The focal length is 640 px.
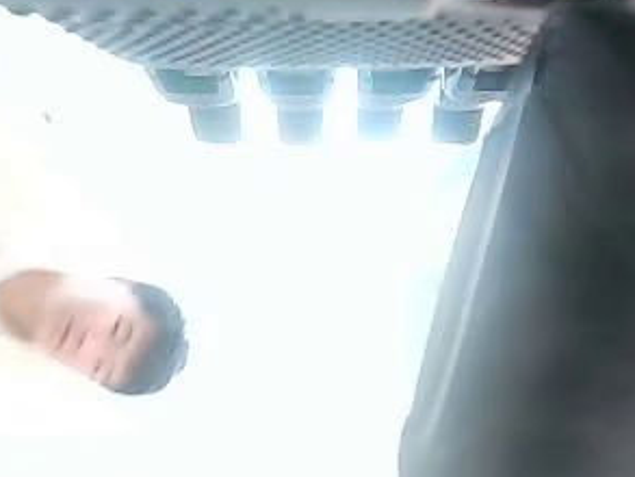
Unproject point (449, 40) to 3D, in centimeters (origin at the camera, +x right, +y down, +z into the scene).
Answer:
(1.5, -2.2, 7.2)

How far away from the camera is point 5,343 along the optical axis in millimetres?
1023

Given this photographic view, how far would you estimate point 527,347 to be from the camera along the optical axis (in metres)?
0.050

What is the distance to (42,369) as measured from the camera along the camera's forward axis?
3.344 feet

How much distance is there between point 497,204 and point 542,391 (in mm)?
15

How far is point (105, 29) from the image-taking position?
71mm

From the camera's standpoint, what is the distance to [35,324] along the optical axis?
102.4cm

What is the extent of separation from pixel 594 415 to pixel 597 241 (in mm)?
14

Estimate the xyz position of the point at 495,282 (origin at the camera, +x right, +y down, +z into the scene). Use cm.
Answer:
(1.5, 0.4, 5.3)

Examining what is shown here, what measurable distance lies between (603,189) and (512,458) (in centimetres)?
2.3

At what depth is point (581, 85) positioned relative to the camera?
1.85 inches

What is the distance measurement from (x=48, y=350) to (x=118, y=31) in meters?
1.053

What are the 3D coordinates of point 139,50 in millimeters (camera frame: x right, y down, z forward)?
(-22, -23, 80)

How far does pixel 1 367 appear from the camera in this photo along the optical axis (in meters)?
1.003

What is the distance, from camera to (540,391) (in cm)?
5.0

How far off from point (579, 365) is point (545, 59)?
0.077 ft

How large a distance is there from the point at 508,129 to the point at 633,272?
1.5cm

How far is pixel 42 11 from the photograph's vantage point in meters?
0.065
